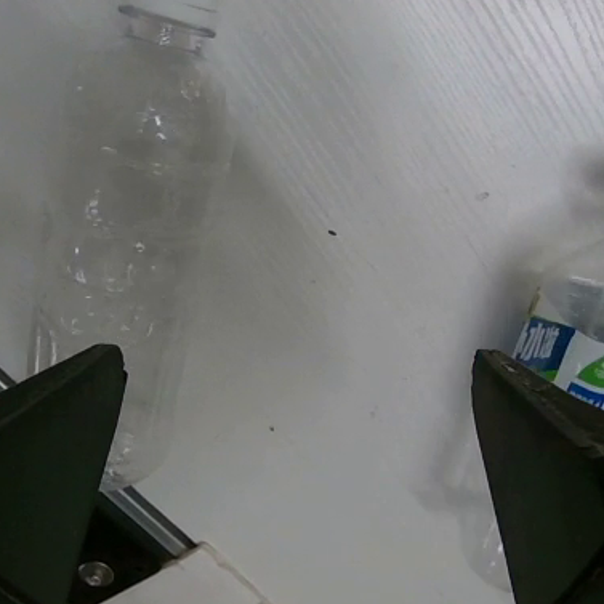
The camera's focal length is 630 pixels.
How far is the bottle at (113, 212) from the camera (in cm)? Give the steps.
Real size ≈ 6.9 cm
Endpoints: (49, 202), (207, 228)
Size in pixels = sqrt((207 - 49)^2 + (228 - 202)^2) = 160 px
Distance from the camera = focal length * real size / size in pixels = 630 * 6.9 / 160 = 27.2 cm
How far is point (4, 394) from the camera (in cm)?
10.9
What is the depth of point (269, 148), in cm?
26.1
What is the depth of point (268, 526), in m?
0.36
